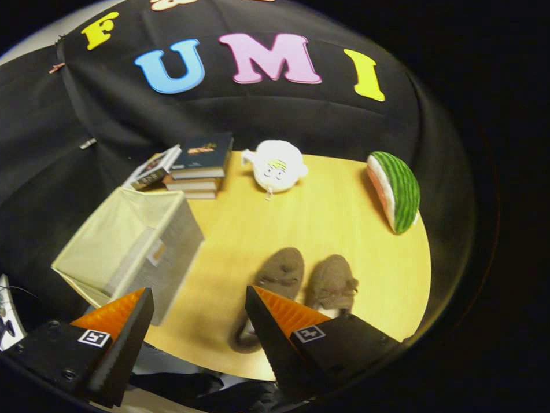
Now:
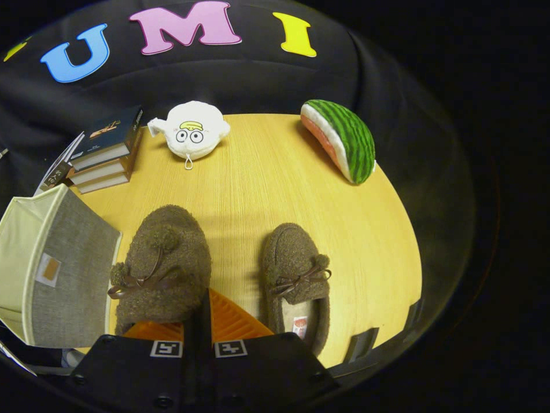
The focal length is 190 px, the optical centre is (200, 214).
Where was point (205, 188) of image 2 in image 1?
[280, 217]
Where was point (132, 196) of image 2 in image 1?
[218, 211]
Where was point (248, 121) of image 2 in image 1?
[321, 164]
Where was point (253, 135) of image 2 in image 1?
[324, 178]
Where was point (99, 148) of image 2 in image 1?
[199, 166]
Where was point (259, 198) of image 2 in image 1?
[320, 233]
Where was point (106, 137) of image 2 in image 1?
[205, 157]
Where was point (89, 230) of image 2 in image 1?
[187, 231]
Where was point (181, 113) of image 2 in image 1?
[269, 150]
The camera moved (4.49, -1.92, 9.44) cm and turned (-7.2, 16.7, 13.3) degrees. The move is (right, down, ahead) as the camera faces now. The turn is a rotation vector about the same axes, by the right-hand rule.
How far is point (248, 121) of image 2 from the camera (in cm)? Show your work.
Match in image 1: (321, 164)
Lens distortion: too large to triangulate
Depth: about 52.3 cm
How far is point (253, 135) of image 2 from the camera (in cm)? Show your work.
Match in image 1: (324, 178)
Lens distortion: too large to triangulate
Depth: about 47.1 cm
